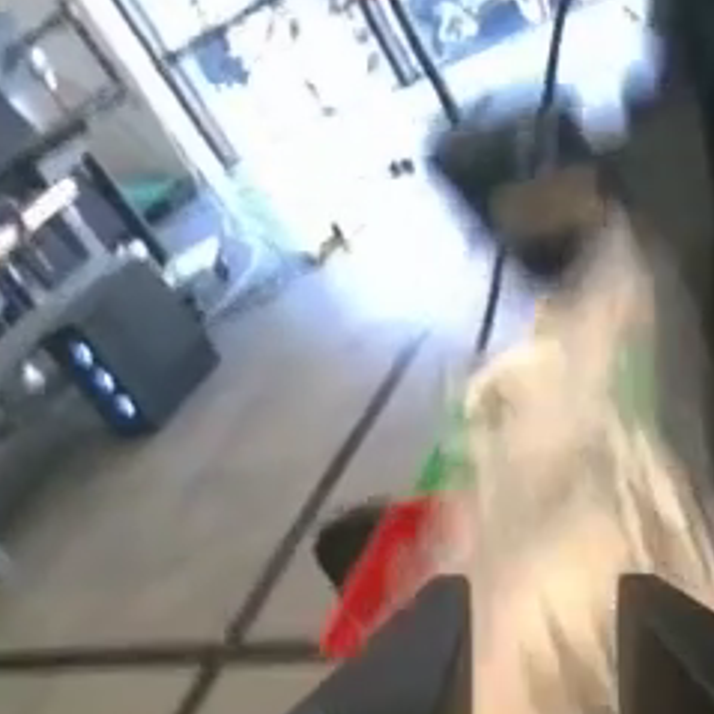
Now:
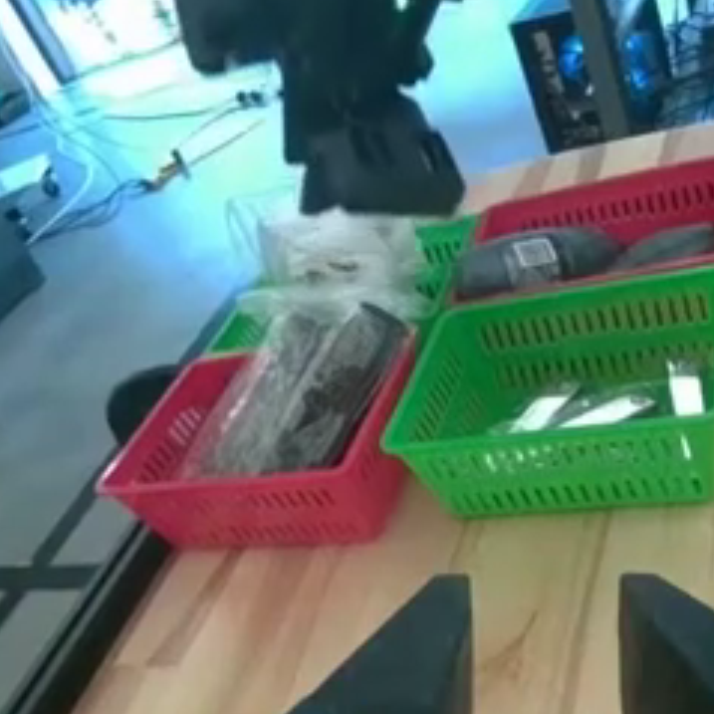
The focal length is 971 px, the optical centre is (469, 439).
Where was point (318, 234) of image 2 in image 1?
[519, 371]
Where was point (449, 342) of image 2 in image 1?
hidden
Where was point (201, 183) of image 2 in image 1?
[360, 255]
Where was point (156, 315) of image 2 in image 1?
[325, 387]
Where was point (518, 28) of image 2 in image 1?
hidden
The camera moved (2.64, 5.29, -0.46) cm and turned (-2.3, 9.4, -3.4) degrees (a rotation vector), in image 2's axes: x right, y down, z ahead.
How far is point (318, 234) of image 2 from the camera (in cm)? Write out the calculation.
In image 1: (519, 371)
Lens distortion: small
Corrected for the turn = (519, 371) rotated by (2.3, -9.4, 3.4) degrees = (364, 330)
Shift in y = 330 - 234 = 96 px
Pixels from centre = 330 - 439 = -109 px
Depth = (focal length * move down - pixels from centre * move ahead) / shift = (971 * 5.29 - (-109) * (-0.46)) / 96 = (5136.59 - 50.14) / 96 = 5086.45 / 96 = 53.0 cm
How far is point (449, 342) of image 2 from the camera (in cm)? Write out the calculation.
In image 1: hidden, so can't triangulate
Depth: about 49.6 cm
